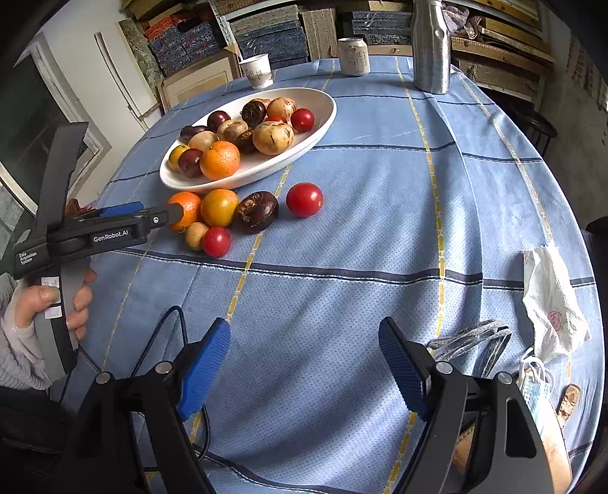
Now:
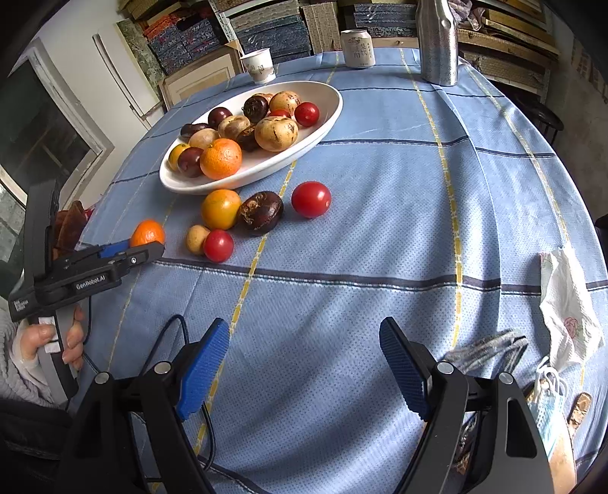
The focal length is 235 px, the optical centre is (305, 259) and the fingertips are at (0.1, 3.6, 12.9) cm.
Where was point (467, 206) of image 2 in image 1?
[451, 207]
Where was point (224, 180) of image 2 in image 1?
[222, 181]
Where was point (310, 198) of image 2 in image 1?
[303, 198]
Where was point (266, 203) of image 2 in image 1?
[263, 202]
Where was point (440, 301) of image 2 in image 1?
[424, 293]
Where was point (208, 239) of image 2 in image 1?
[207, 236]
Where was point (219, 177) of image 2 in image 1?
[218, 178]
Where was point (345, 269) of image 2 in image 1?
[335, 263]
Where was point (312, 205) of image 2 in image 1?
[306, 205]
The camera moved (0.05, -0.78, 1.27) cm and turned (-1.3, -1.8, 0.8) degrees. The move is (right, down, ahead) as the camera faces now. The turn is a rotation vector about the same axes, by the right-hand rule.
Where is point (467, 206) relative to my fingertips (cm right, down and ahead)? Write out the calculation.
In image 1: (451, 207)
Lens distortion: too large to triangulate
Estimated depth ~ 15.1 cm
Right of the camera ~ 13.0 cm
Down from the camera ~ -4.2 cm
Offset = (right, down, depth) - fingertips = (13.0, -4.2, 15.1) - (0.1, 3.6, 12.9) = (12.9, -7.8, 2.2) cm
If I closed now, would that point be between the fingertips? no
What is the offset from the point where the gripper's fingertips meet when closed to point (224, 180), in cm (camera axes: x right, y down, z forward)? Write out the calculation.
In image 1: (222, 181)
Lens distortion: small
Corrected for the turn = (222, 181) rotated by (1.3, 1.8, -0.8) degrees = (229, 177)
Parallax in x = 229 - 224 = 5 px, too small to triangulate
Estimated depth ~ 19.3 cm
Right of the camera ~ -7.3 cm
Down from the camera ~ -7.0 cm
Offset = (right, down, depth) - fingertips = (-7.3, -7.0, 19.3) - (0.1, 3.6, 12.9) = (-7.4, -10.6, 6.4) cm
If I closed now, would that point be between the fingertips? no
